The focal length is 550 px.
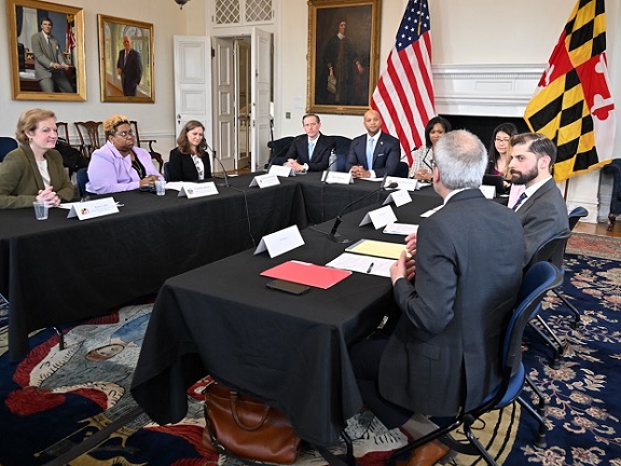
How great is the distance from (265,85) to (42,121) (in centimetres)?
605

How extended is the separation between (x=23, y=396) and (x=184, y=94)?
716cm

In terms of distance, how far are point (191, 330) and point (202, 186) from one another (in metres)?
2.03

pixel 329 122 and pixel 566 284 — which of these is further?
pixel 329 122

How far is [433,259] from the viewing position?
1458 mm

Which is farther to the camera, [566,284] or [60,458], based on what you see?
[566,284]

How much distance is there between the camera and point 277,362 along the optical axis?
1667 mm

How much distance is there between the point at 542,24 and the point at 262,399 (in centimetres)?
620

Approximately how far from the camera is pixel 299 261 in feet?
6.93

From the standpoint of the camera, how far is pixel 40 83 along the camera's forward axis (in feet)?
23.5

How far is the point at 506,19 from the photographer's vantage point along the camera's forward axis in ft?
21.5

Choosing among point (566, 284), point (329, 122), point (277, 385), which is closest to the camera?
point (277, 385)

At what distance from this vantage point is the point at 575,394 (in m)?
2.52

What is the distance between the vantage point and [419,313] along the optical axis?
1484 millimetres

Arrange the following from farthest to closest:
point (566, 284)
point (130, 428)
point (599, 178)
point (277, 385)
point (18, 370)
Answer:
point (599, 178) → point (566, 284) → point (18, 370) → point (130, 428) → point (277, 385)

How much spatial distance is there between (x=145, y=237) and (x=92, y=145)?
5201 mm

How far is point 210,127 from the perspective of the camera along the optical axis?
8938 mm

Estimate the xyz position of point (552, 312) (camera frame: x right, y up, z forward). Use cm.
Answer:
(157, -51, 356)

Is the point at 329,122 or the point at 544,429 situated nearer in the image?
the point at 544,429

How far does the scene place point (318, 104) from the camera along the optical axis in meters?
8.38

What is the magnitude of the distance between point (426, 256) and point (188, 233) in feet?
7.32

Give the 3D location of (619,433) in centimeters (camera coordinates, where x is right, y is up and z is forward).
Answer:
(124, -80, 221)

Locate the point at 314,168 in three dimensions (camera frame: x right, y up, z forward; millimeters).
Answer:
(37, 621, 5324)
